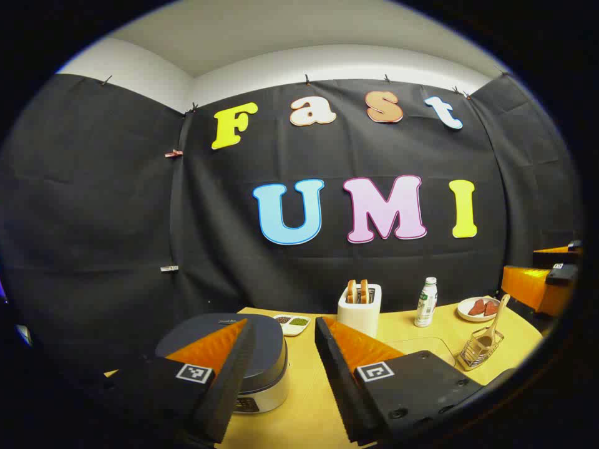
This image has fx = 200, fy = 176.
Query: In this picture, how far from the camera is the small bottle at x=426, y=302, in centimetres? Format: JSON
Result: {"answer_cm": 51.6}
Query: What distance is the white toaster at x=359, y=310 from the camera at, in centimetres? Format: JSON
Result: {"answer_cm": 49.9}
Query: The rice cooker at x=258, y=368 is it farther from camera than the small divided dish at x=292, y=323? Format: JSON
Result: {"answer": false}
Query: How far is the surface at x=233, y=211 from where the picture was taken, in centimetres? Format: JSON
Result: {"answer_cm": 94.6}
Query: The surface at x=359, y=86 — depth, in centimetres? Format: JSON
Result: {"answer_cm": 85.7}
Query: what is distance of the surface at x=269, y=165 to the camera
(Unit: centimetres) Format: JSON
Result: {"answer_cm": 93.0}
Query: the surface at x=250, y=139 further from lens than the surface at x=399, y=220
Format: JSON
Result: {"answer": true}
